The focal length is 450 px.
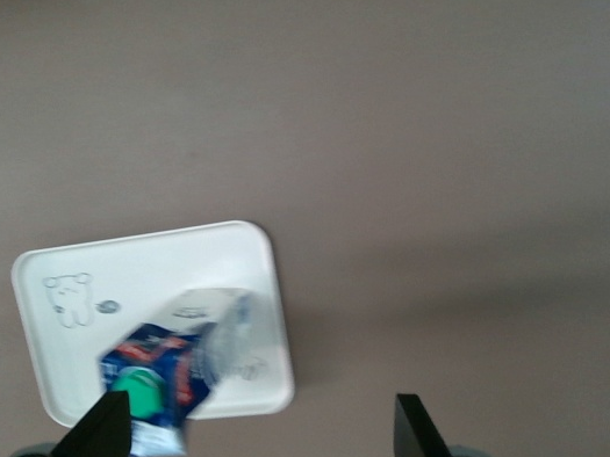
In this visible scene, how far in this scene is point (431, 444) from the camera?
11.6 centimetres

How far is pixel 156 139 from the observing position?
49.2 centimetres

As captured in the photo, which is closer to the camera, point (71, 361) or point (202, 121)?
point (202, 121)

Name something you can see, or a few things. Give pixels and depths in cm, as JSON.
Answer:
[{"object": "milk", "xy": [160, 385], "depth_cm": 29.7}]

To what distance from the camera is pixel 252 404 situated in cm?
50.3

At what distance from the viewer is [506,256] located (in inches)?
18.17

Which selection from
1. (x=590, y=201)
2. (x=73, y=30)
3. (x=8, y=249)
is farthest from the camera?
(x=8, y=249)

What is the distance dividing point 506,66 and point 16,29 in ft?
1.719

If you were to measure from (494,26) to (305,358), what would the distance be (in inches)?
15.45

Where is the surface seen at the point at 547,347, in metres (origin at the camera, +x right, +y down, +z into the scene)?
(0.252, 0.124, 0.465)

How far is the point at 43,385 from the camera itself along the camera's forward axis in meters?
0.534

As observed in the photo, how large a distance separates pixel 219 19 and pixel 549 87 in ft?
1.107

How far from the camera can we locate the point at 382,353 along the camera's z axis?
0.487 metres

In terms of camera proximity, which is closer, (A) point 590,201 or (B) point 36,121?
(A) point 590,201

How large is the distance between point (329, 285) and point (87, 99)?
33.8 centimetres

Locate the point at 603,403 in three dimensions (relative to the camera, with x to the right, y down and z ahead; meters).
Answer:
(0.311, 0.182, 0.464)

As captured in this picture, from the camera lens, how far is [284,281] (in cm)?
49.2

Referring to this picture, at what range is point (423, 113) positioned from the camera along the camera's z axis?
0.457 m
